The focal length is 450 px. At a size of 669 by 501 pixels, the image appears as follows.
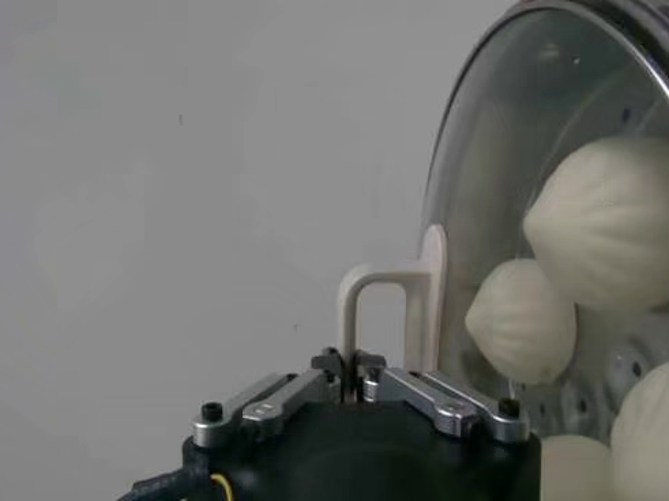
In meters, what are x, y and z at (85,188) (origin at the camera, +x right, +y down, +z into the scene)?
(-0.285, -0.071, 0.503)

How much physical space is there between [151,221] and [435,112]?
1.129 ft

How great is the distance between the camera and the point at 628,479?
15.0 centimetres

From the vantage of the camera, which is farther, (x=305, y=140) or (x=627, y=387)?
(x=305, y=140)

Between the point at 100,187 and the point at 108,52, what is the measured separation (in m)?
0.150

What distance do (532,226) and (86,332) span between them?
1.616 ft

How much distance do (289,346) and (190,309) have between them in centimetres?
12.4

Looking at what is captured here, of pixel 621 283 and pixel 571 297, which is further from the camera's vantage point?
pixel 571 297

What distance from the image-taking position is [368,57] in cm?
50.2

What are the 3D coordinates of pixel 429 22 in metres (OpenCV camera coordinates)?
(0.106, -0.253, 0.505)

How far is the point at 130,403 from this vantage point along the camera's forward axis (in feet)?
1.723

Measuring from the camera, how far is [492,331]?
0.914 feet

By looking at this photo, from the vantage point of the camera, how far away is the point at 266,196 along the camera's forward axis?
50.8 centimetres

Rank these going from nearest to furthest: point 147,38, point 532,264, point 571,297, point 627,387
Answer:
point 627,387, point 571,297, point 532,264, point 147,38

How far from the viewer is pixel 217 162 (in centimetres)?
50.4

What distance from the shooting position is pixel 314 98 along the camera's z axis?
0.502 metres

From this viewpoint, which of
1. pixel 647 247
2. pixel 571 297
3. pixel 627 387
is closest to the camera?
pixel 647 247

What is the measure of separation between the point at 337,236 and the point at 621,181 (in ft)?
1.144

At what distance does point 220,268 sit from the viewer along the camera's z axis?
51.4 cm

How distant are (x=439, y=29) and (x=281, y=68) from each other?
182 millimetres

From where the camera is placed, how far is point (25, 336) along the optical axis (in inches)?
20.24

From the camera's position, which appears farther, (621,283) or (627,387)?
(627,387)

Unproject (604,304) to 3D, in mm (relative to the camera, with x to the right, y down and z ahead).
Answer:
(120, 24, 203)
